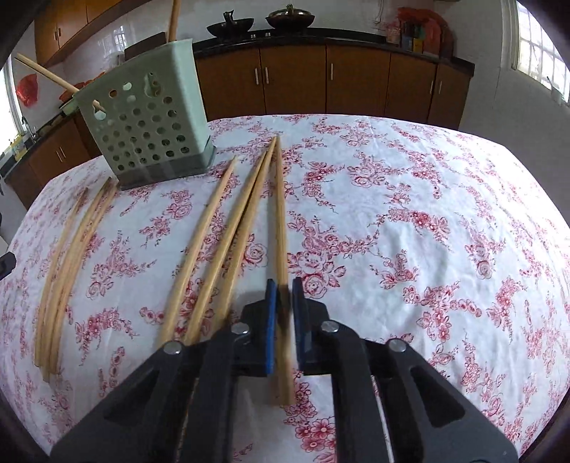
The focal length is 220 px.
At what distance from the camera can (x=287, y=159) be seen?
0.218 m

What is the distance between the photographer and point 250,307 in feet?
0.317

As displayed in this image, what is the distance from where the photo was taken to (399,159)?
216 millimetres

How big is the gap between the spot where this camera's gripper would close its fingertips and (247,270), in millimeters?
28

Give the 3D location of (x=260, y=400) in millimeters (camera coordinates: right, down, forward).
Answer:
(-12, 85, 86)

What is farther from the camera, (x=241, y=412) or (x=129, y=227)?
(x=129, y=227)

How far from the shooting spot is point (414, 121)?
3.929 feet

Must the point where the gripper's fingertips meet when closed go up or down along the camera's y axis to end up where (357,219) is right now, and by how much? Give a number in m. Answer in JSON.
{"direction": "up", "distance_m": 0.046}

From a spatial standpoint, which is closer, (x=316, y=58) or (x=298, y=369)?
(x=298, y=369)

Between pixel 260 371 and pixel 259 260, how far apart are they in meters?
0.082

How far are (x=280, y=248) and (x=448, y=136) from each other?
36.5 centimetres

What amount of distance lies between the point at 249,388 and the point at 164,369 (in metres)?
0.055

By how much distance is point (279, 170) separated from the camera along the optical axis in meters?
0.199

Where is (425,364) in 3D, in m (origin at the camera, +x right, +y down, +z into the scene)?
(0.049, 0.045, 0.053)

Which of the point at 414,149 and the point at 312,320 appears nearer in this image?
the point at 312,320

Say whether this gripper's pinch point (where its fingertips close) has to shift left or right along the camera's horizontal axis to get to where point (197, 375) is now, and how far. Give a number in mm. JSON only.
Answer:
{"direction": "left", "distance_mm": 33}

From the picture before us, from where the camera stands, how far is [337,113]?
1.200m

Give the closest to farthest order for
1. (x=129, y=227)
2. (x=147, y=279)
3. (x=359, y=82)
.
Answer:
(x=147, y=279) < (x=129, y=227) < (x=359, y=82)

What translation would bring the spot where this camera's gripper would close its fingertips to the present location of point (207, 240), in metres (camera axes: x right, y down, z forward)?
(-0.058, -0.031, 0.026)

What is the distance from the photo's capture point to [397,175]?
19.6 centimetres

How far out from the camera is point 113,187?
21.5 centimetres

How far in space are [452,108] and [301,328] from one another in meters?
1.844

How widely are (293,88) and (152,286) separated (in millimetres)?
1290

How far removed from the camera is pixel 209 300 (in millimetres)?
124

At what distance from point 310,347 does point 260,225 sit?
0.104 m

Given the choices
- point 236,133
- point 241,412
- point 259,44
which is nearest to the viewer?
point 241,412

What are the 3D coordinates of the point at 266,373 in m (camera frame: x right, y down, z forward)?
(-0.006, 0.049, 0.065)
